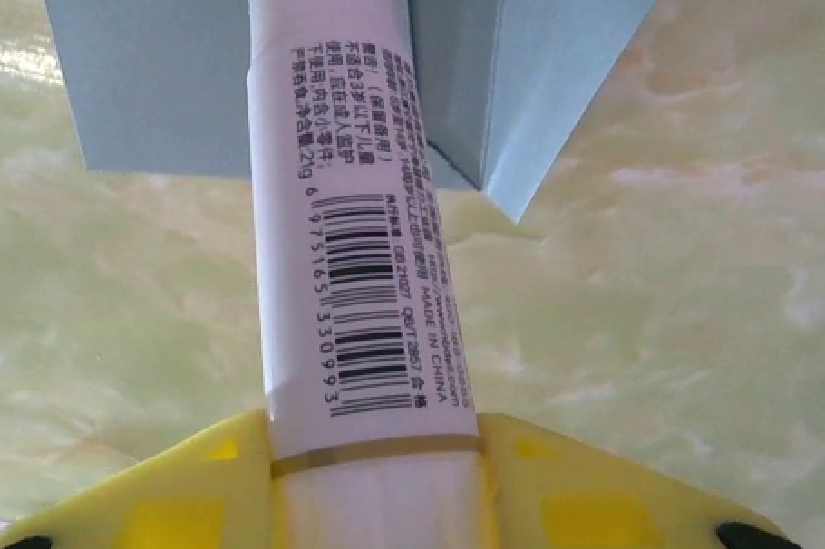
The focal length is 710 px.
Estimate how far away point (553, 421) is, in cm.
24.7
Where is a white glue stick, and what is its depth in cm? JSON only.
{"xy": [367, 381], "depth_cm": 7.4}
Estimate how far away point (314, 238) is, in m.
0.08
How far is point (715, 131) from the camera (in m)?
0.18
